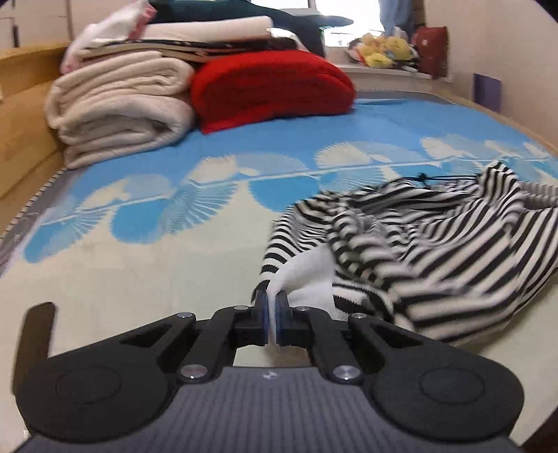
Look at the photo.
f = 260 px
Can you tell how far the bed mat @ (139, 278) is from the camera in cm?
roughly 32.8 centimeters
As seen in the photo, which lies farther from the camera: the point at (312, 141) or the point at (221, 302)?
the point at (312, 141)
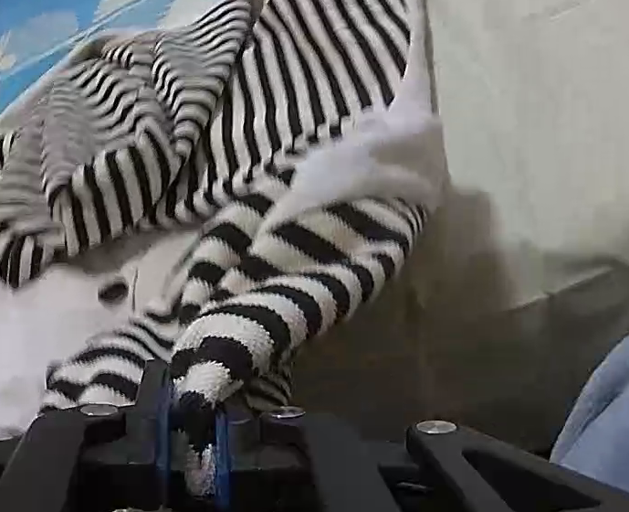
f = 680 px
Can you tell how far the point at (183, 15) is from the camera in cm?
roughly 67.8 centimeters
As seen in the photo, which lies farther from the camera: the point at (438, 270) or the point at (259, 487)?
the point at (438, 270)
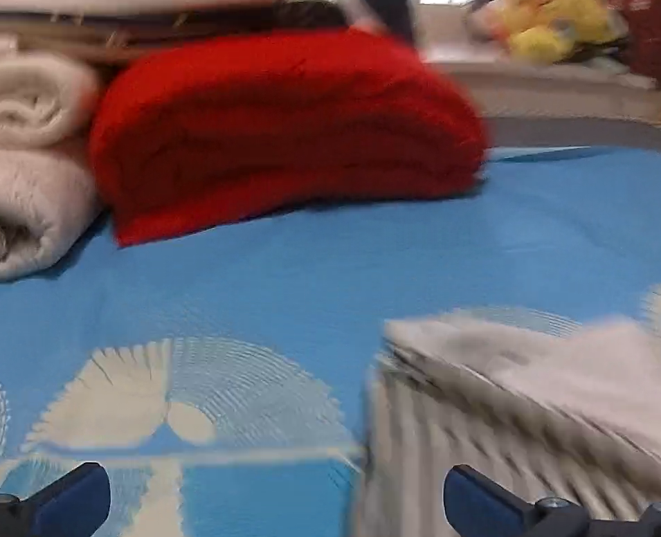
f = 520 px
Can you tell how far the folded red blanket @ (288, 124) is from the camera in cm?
roughly 66.0 centimeters
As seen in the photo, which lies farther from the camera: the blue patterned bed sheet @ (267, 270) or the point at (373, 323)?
the blue patterned bed sheet @ (267, 270)
